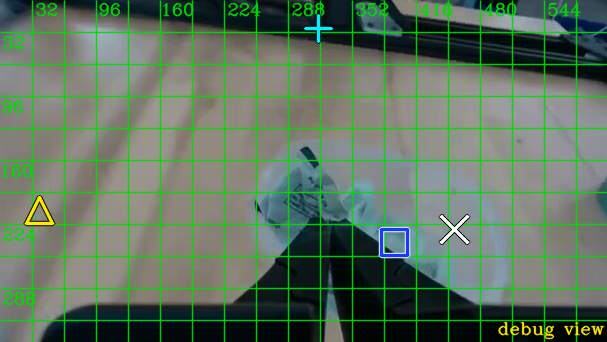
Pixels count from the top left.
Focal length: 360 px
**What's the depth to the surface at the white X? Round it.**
27 cm.

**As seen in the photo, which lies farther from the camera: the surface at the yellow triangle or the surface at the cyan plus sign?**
The surface at the cyan plus sign.

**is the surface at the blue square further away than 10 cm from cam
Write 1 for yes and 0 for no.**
1

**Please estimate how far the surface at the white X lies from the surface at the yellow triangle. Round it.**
30 cm.

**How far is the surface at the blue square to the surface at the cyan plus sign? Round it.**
30 cm.

